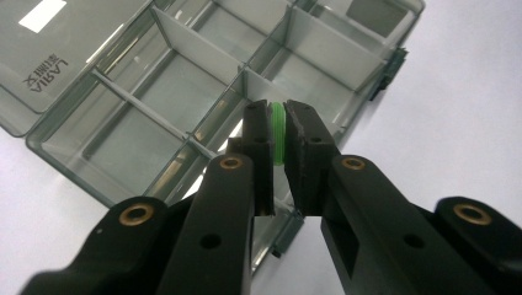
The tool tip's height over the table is 6.9 cm.
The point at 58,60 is 1.6 cm above the table.
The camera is 17.2 cm above the table.
